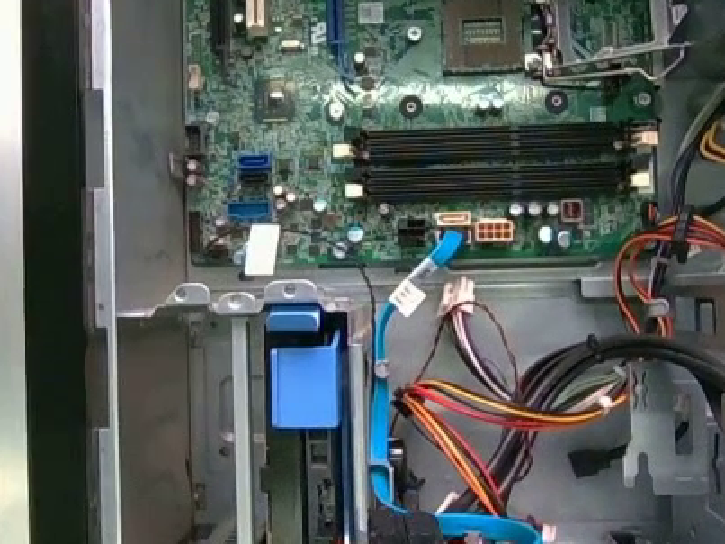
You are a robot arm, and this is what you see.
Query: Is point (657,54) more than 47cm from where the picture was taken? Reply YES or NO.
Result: NO
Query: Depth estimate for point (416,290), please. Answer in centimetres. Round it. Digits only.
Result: 32
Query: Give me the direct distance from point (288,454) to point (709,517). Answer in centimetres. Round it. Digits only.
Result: 20
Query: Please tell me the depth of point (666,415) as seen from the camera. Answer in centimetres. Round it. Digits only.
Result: 32
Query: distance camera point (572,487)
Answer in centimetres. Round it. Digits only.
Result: 38
